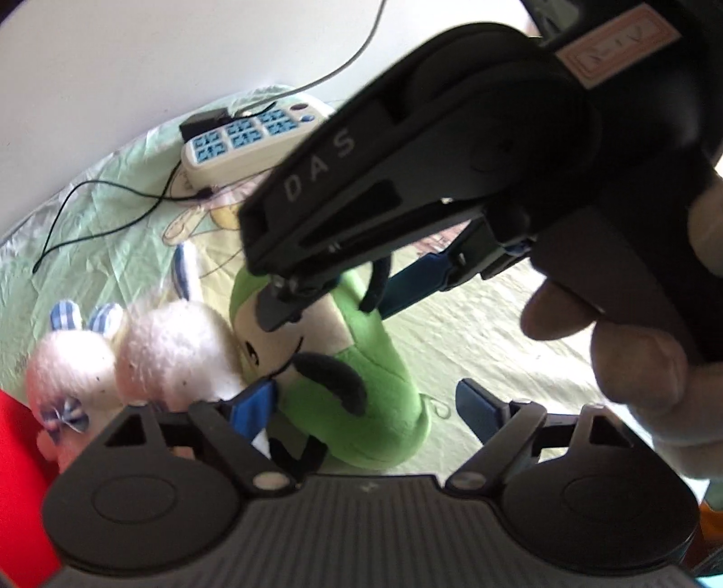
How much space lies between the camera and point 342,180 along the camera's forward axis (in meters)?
0.060

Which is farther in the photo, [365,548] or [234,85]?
[234,85]

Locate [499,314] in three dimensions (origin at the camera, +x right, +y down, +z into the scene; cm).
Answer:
(9.3, 1.0, 23.4)

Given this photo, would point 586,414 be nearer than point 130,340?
Yes

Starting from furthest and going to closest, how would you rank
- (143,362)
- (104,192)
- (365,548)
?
(104,192), (143,362), (365,548)

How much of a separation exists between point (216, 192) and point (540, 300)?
33.2cm

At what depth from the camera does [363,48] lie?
0.311 m

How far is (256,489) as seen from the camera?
57 mm

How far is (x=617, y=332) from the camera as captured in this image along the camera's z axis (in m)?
0.069

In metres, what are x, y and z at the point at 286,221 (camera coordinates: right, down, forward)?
(-0.018, -0.017, 0.069)

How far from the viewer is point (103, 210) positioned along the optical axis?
316 mm

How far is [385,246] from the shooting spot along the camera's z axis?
0.088 meters

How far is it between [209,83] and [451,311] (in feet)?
1.783

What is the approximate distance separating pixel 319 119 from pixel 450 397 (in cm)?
31.9

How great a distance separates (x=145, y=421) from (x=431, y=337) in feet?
0.599

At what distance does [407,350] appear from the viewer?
0.219 meters

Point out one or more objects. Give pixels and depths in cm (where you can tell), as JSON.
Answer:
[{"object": "bedsheet", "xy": [475, 344], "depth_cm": 22.0}, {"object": "red container", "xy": [18, 475]}]

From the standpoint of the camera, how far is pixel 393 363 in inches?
6.08
